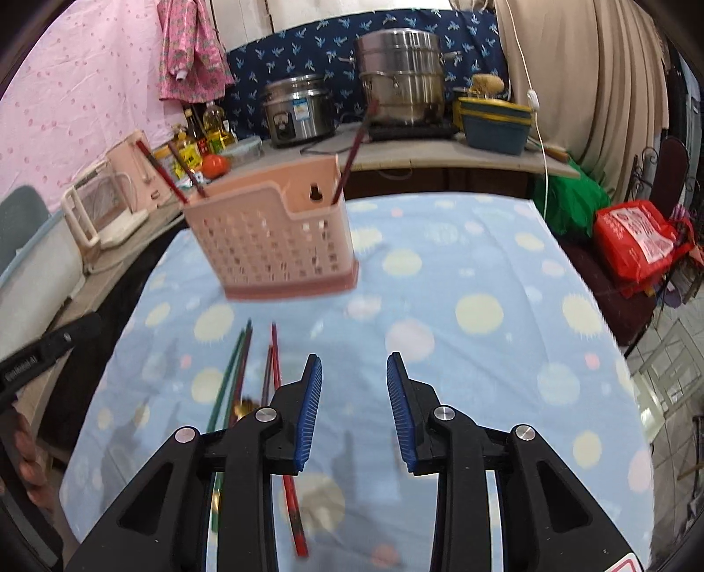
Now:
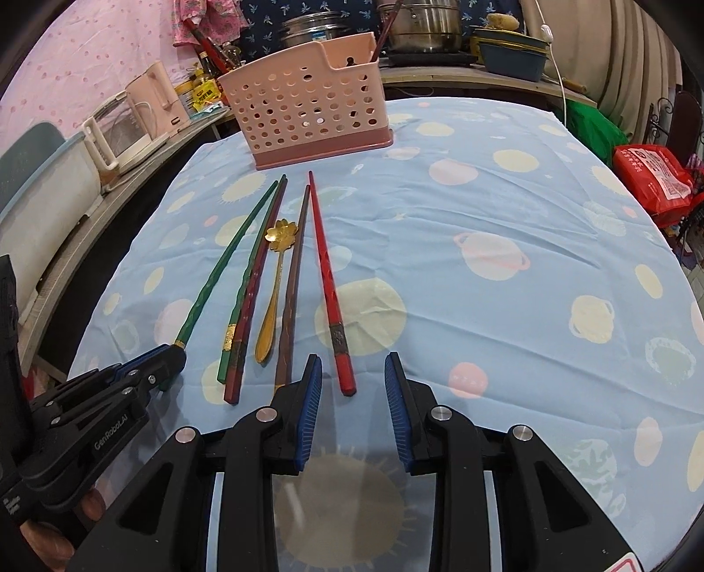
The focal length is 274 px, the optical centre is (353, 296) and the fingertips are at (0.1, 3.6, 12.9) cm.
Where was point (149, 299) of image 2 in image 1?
[141, 436]
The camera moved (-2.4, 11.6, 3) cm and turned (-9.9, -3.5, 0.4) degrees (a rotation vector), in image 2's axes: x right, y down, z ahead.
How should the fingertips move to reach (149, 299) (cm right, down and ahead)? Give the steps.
Match in image 1: (141, 436)
Lens distortion: too large to triangulate
Depth: about 21.4 cm
Right of the camera: about -20.1 cm
Down from the camera: about 0.4 cm
Offset = (right, down, depth) - fingertips = (-20.1, 0.4, 21.4) - (0.1, 3.6, 12.9) = (-20.2, -3.2, 8.5) cm
If I closed now, would that point be between the fingertips? no
